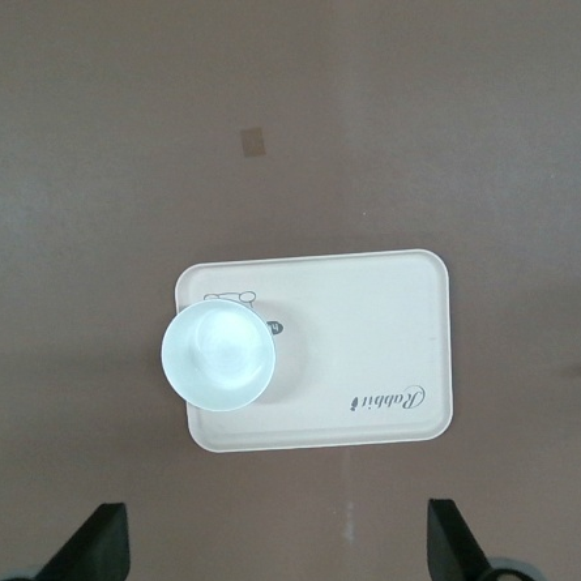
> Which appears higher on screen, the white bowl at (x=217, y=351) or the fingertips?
the white bowl at (x=217, y=351)
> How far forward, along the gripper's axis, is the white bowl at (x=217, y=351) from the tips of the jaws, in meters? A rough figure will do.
0.41
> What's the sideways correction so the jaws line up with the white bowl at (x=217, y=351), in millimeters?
left: 97
